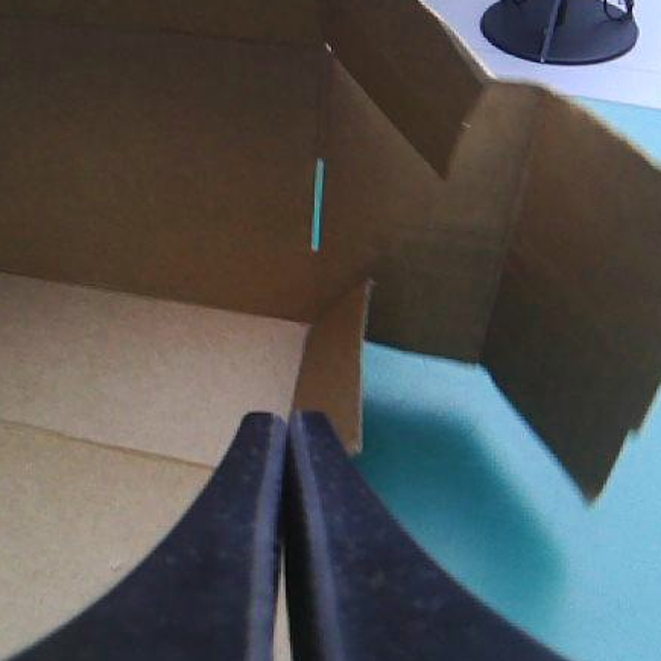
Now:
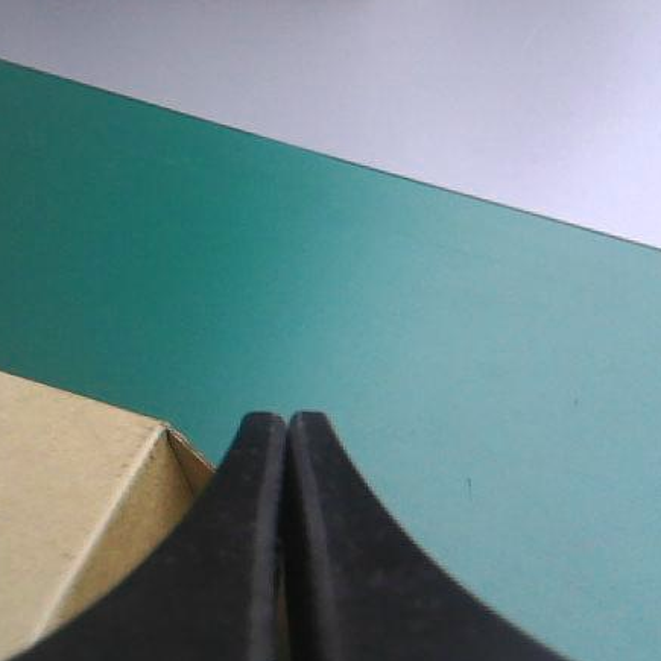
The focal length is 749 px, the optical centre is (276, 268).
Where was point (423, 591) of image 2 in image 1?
on the gripper
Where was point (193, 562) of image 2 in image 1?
on the gripper
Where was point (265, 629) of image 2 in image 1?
on the gripper
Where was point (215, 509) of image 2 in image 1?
on the gripper
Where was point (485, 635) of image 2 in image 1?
on the gripper
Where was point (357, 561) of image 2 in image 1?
on the gripper
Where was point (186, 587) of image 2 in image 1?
on the gripper
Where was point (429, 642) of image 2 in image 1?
on the gripper
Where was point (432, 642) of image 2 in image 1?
on the gripper
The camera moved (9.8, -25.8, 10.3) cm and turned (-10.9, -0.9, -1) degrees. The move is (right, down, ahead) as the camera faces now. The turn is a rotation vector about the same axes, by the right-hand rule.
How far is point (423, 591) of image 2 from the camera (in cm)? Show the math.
Match in image 1: it moves with the camera, so can't triangulate
Estimated depth ≈ 7.2 cm
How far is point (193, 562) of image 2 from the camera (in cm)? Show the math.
Match in image 1: it moves with the camera, so can't triangulate
Estimated depth ≈ 7.6 cm
